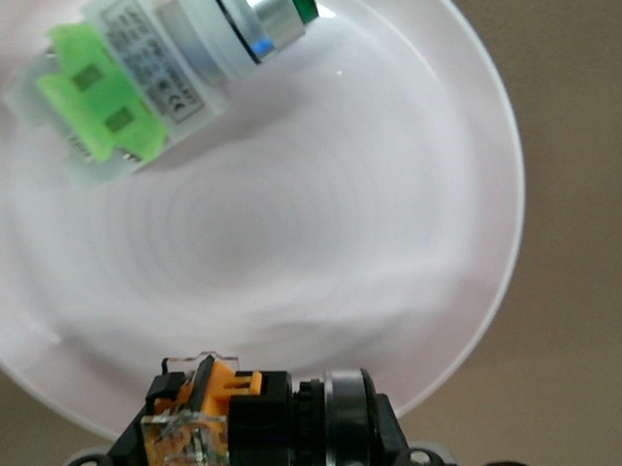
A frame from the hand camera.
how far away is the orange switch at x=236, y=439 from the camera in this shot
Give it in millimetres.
approx. 118 millimetres
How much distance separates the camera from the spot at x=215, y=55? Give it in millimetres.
approx. 109 millimetres
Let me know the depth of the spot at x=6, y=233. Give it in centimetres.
approx. 14.6 centimetres
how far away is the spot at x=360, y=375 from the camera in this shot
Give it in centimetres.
approx. 13.6 centimetres
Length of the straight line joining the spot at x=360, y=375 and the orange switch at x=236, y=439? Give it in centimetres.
approx. 4.2 centimetres
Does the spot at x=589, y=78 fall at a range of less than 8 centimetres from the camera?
no
